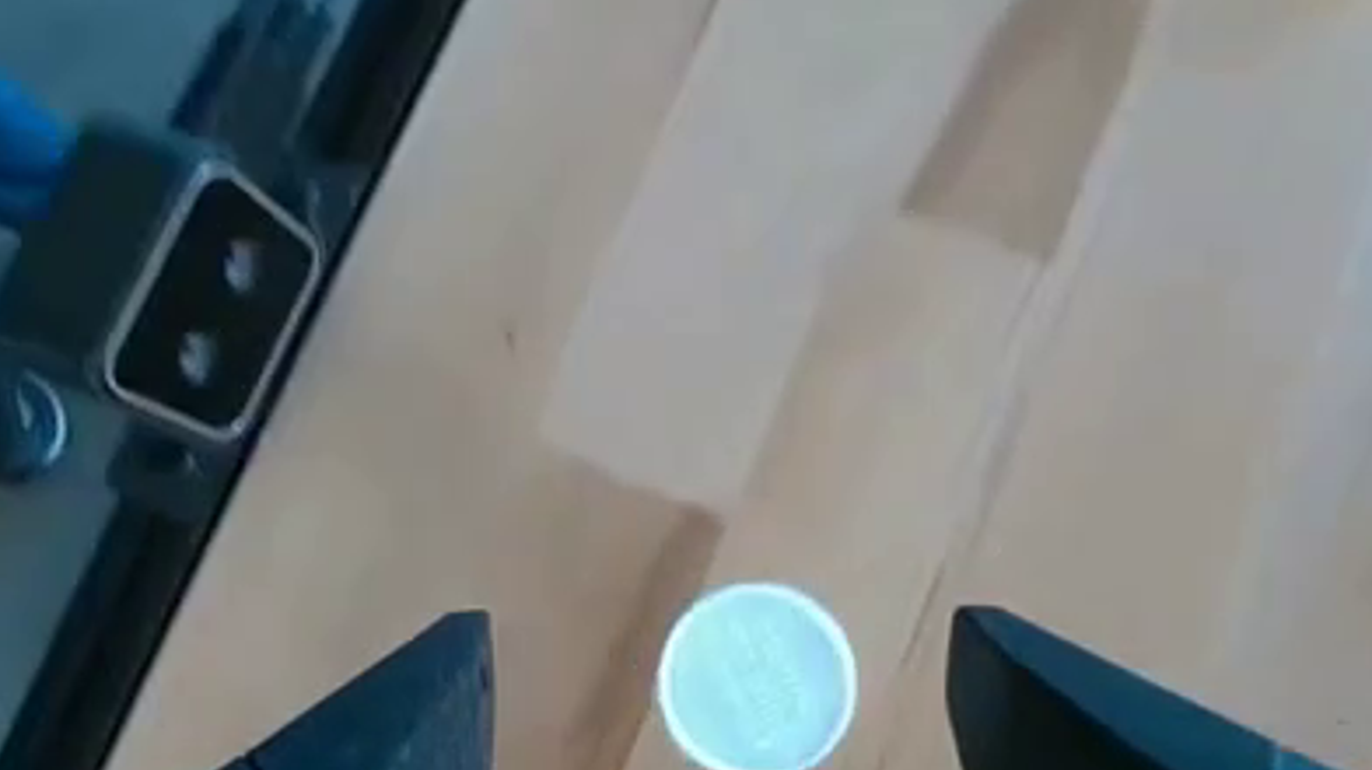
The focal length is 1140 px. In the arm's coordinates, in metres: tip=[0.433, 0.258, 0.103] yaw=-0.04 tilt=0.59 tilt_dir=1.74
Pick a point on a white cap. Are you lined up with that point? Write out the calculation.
White cap: pixel (761, 666)
Spot straight below the gripper: (759, 672)
Gap right in the picture ≈ 0.000 m
Gap up in the picture ≈ 0.001 m
Picture right, in the arm's axes = (cos(yaw), sin(yaw)) = (cos(-0.04), sin(-0.04)) = (0.999, -0.040)
Picture up, in the arm's axes = (-sin(yaw), cos(yaw)) = (0.040, 0.999)
Move = gap right × picture right + gap up × picture up = 0.000 × (0.999, -0.040) + 0.001 × (0.040, 0.999) = (0.000, 0.001) m
Target = tip + move = (0.433, 0.258) + (0.000, 0.001) = (0.433, 0.259) m
Distance to move = √(0.000² + 0.001²) = 0.001 m
Lined up (within 0.02 m)? 0.001 < 0.02, so yes
